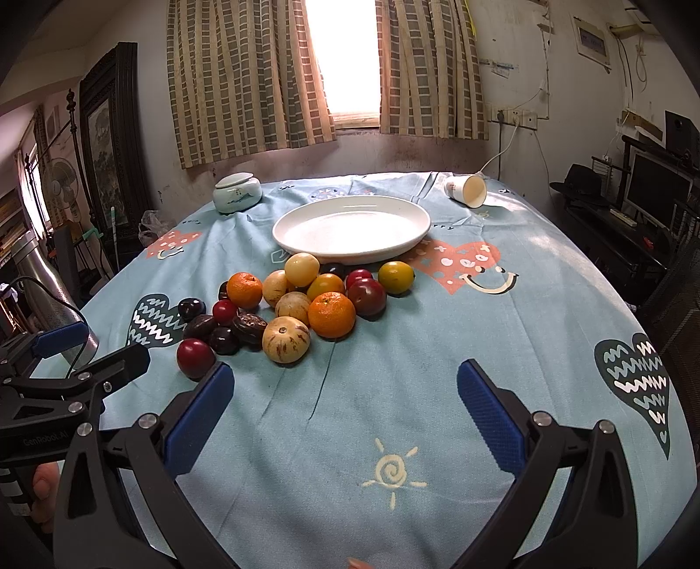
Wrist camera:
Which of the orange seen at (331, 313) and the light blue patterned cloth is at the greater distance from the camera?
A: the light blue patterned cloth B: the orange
B
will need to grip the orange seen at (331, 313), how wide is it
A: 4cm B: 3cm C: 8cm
A
